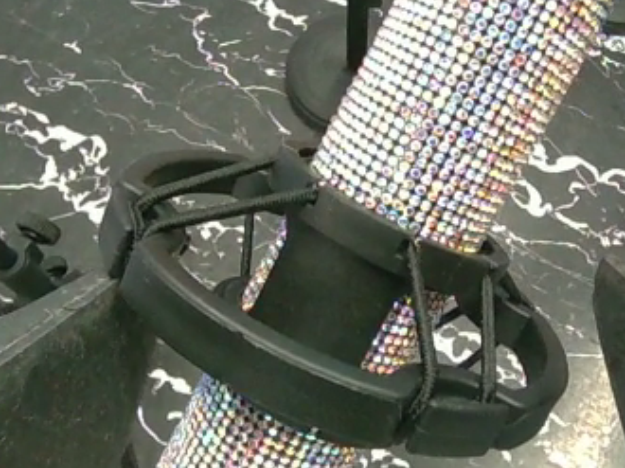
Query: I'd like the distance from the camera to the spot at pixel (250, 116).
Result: 59.7 centimeters
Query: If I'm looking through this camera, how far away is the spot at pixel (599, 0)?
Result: 12.8 centimeters
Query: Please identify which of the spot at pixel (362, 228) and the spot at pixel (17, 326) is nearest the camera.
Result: The spot at pixel (17, 326)
